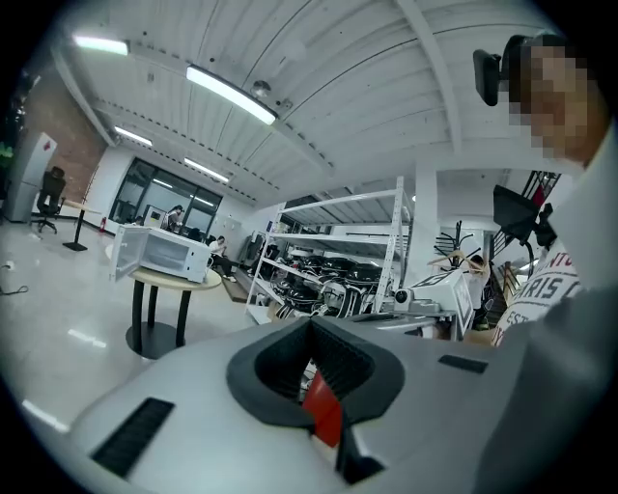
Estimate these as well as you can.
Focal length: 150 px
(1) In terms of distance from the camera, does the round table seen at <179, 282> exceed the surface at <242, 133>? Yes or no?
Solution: No
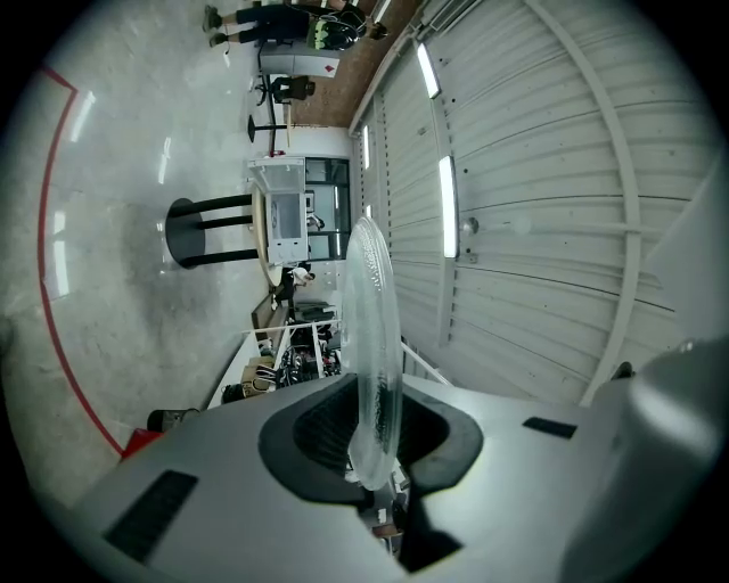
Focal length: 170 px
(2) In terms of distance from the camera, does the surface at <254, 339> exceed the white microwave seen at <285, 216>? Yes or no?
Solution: Yes
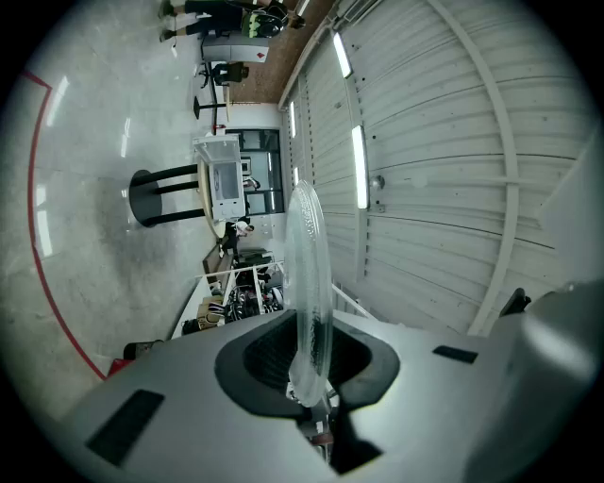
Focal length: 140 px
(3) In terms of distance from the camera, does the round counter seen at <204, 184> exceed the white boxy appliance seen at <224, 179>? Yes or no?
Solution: No
